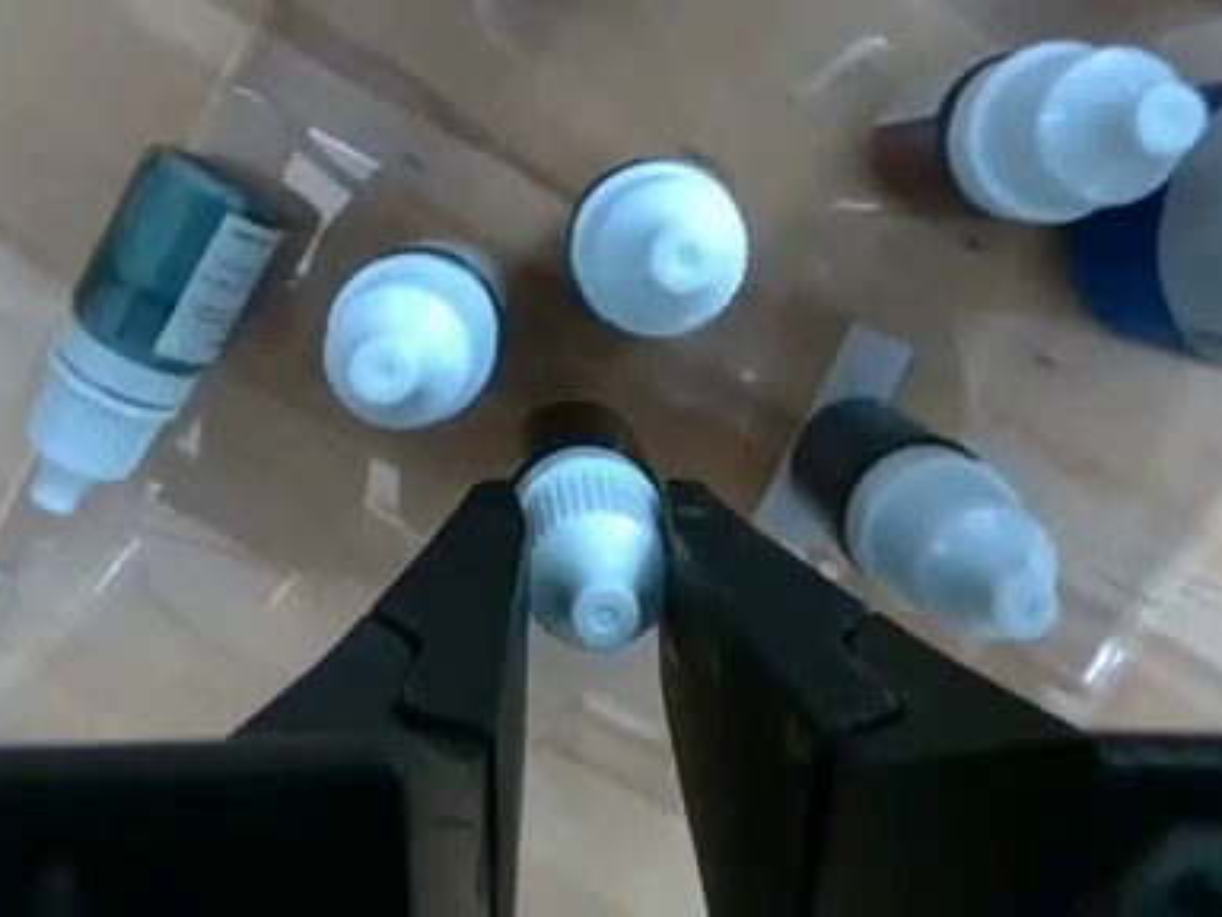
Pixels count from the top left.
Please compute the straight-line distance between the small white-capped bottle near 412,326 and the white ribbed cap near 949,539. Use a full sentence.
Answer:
A string stretched from the small white-capped bottle near 412,326 to the white ribbed cap near 949,539 would measure 56 mm.
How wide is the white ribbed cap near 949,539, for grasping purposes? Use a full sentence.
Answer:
The white ribbed cap near 949,539 measures 23 mm across.
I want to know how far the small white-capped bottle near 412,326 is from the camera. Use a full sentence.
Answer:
Seen from the camera, the small white-capped bottle near 412,326 lies at a depth of 97 mm.
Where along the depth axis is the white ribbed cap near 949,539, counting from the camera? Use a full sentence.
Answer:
The white ribbed cap near 949,539 has a depth from the camera of 100 mm.
